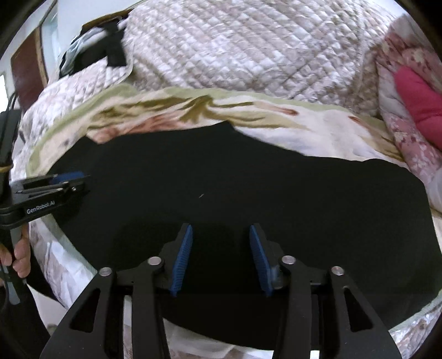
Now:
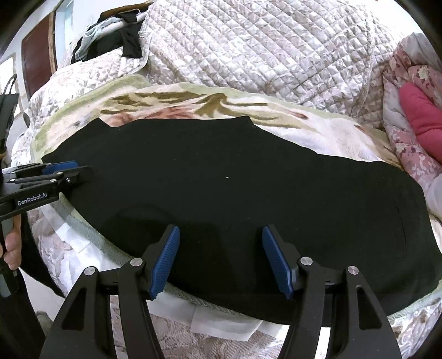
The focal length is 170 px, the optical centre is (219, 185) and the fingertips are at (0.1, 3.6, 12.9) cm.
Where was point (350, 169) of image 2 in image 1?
[341, 169]
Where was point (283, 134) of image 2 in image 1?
[268, 136]
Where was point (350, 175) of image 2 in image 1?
[340, 175]
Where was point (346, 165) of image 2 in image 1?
[336, 165]
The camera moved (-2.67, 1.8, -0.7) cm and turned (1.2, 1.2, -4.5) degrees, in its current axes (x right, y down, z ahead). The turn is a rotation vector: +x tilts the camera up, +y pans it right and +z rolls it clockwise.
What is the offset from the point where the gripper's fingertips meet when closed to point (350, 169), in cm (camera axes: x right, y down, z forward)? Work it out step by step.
Match in image 1: (341, 169)
Lens distortion: too large to triangulate
Depth ≈ 15.7 cm
Right of the camera ≈ 15.5 cm
Down from the camera ≈ -1.9 cm
Offset = (right, down, depth) - fingertips = (15.5, -1.9, 15.7) - (0.1, 3.6, 12.9) = (15.4, -5.5, 2.8) cm
If I closed now, would that point be between the fingertips? no
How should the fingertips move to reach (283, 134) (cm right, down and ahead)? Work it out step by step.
Match in image 1: (268, 136)
Lens distortion: too large to triangulate
Depth ≈ 24.7 cm
Right of the camera ≈ 10.0 cm
Down from the camera ≈ -8.0 cm
Offset = (right, down, depth) - fingertips = (10.0, -8.0, 24.7) - (0.1, 3.6, 12.9) = (9.9, -11.6, 11.8) cm
If I closed now, would that point be between the fingertips? no
